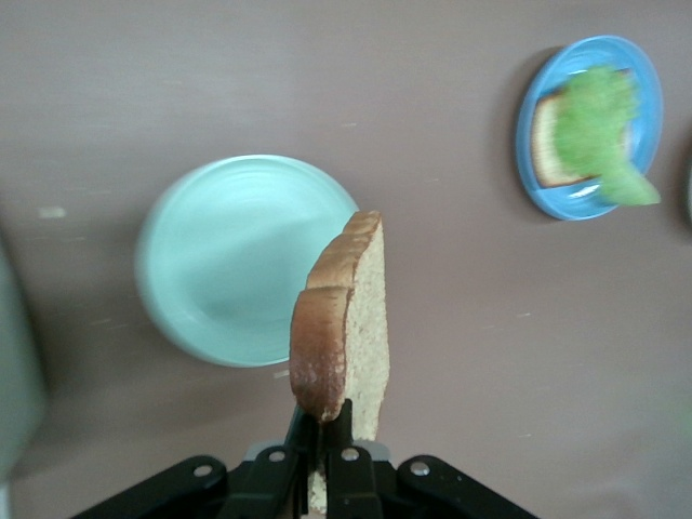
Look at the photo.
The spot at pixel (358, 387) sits 0.17 metres from the camera.
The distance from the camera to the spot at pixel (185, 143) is 0.36 metres.
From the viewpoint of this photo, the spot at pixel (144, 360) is 0.40 metres away.
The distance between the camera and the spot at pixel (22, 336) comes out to 0.35 metres.
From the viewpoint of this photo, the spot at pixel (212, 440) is 0.44 metres away.
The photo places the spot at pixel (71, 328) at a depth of 0.37 metres.
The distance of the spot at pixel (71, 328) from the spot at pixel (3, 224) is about 0.10 metres.
